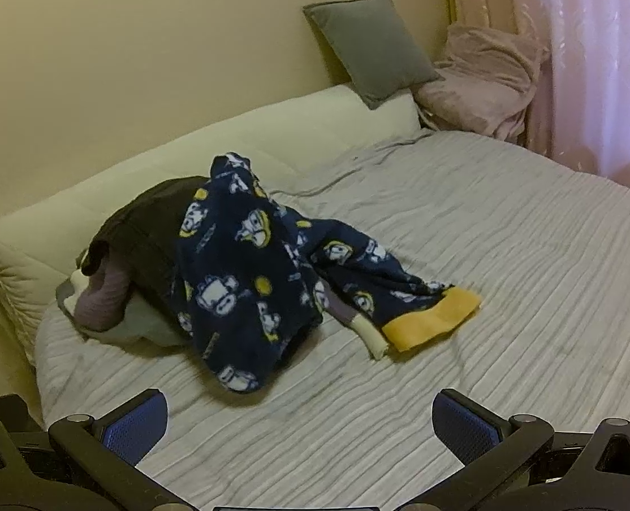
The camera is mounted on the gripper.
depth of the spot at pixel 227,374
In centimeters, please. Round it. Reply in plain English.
From the viewpoint of this photo, the spot at pixel 227,374 is 55 centimeters away.
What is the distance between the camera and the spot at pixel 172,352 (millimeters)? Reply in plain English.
The camera is separated from the spot at pixel 172,352 by 643 millimeters.
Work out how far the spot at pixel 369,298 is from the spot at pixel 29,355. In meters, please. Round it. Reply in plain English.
The spot at pixel 29,355 lies at a distance from the spot at pixel 369,298 of about 0.91 meters.
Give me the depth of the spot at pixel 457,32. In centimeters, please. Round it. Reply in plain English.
From the lens, the spot at pixel 457,32 is about 168 centimeters away.
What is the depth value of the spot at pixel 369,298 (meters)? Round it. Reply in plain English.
The spot at pixel 369,298 sits 0.71 meters from the camera.
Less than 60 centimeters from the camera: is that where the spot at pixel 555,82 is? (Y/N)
N
